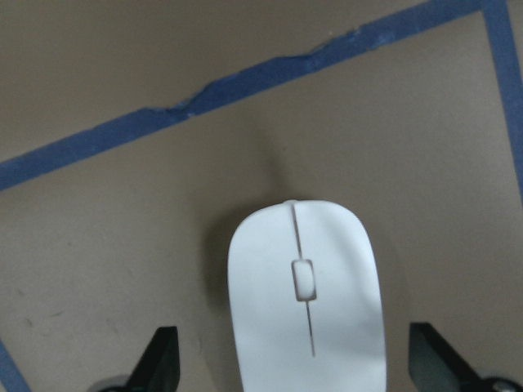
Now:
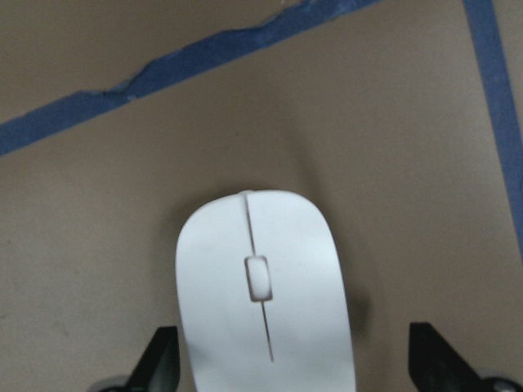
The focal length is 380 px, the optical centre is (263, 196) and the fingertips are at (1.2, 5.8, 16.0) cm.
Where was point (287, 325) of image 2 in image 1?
[329, 323]
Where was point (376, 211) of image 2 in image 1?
[406, 221]
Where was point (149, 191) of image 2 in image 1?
[202, 199]
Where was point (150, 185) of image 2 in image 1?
[203, 194]
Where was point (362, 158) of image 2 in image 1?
[395, 172]
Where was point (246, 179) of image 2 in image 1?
[290, 189]
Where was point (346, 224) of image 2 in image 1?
[379, 232]
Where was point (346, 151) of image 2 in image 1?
[382, 166]
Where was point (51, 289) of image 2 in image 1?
[104, 288]
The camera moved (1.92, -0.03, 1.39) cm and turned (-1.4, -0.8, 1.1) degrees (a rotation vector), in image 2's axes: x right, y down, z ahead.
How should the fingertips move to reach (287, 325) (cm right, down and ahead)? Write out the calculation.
In image 1: (329, 323)
Lens distortion: small
Corrected for the turn = (329, 323) rotated by (1.4, 0.8, -1.1) degrees = (336, 312)
Shift in x = 336 − 287 = 49 px
Pixels from centre = 336 − 263 = 73 px
Depth = (focal length × move right − pixels from centre × move ahead) / shift = (380 × 1.92 − 73 × 1.39) / 49 = (729.6 − 101.47) / 49 = 628.13 / 49 = 12.8 cm
Right of the camera = (x − centre x) × depth / focal length = (287 − 263) × 12.8 / 380 = 0.8 cm
Down from the camera = (y − centre y) × depth / focal length = (325 − 196) × 12.8 / 380 = 4.3 cm
Offset = (right, down, depth) − fingertips = (0.8, 4.3, 12.8) − (1.2, 5.8, 16.0) = (-0.4, -1.5, -3.2) cm
Would the fingertips close on that exact spot? maybe
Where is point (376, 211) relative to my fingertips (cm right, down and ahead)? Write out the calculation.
In image 1: (406, 221)
Lens distortion: small
Corrected for the turn = (406, 221) rotated by (1.4, 0.8, -1.1) degrees = (412, 209)
Shift in x = 412 − 376 = 36 px
Pixels from centre = 412 − 263 = 149 px
Depth = (focal length × move right − pixels from centre × move ahead) / shift = (380 × 1.92 − 149 × 1.39) / 36 = (729.6 − 207.11) / 36 = 522.49 / 36 = 14.5 cm
Right of the camera = (x − centre x) × depth / focal length = (376 − 263) × 14.5 / 380 = 4.3 cm
Down from the camera = (y − centre y) × depth / focal length = (211 − 196) × 14.5 / 380 = 0.6 cm
Offset = (right, down, depth) − fingertips = (4.3, 0.6, 14.5) − (1.2, 5.8, 16.0) = (3.1, -5.2, -1.5) cm
Would the fingertips close on that exact spot? no
